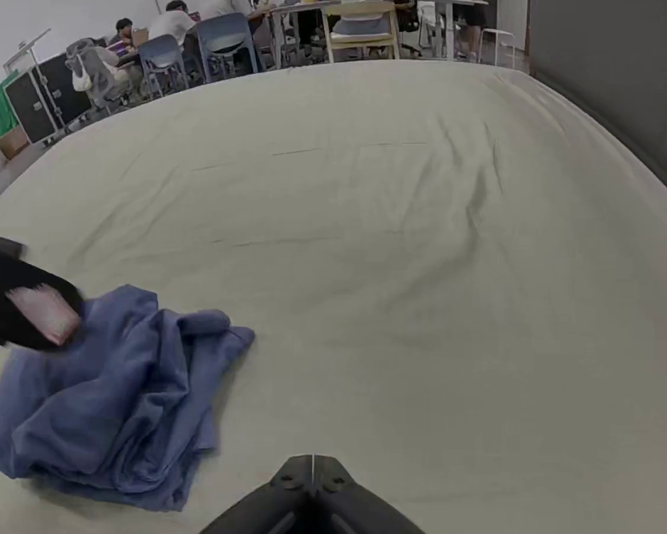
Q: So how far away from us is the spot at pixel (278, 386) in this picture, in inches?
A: The spot at pixel (278, 386) sits about 9.3 in away.
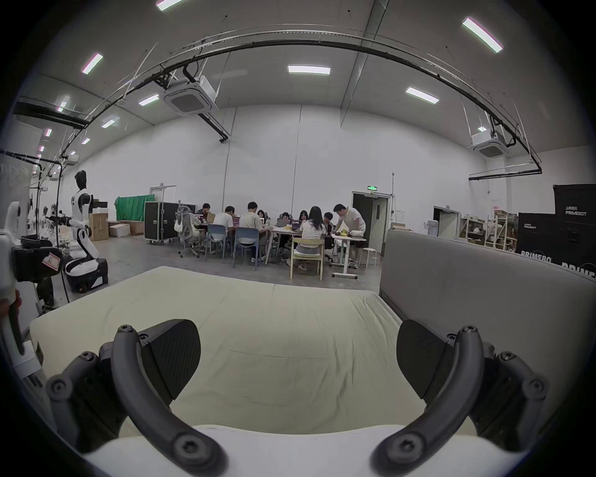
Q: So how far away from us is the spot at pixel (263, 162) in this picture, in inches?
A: The spot at pixel (263, 162) sits about 226.7 in away.
